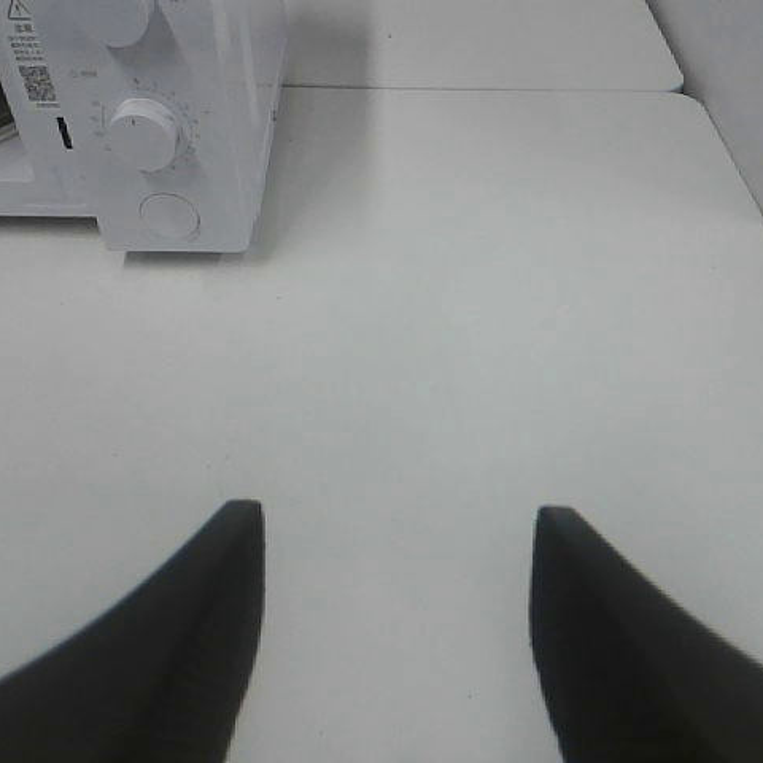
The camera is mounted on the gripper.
which way would the white microwave at (120, 112) have to go, left or right, to be in the middle of the frame horizontally?
A. right
B. left
=> A
Moving the gripper left: does that take it away from the round button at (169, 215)?
A. No
B. Yes
=> A
